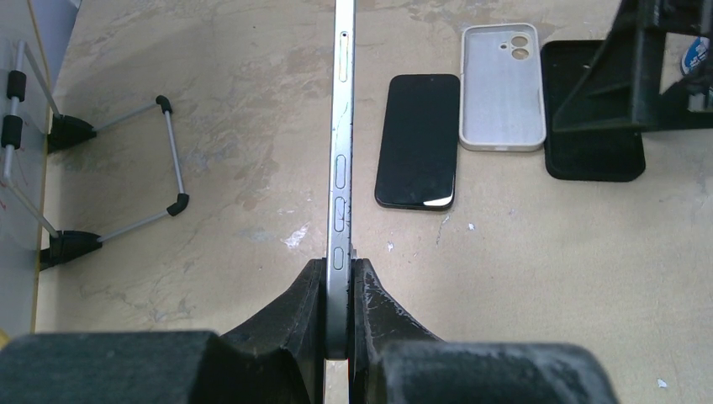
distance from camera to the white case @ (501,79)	35.8 cm
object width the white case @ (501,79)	7.6 cm
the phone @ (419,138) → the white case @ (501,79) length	10.5 cm
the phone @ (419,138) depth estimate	34.2 cm
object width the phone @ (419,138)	7.1 cm
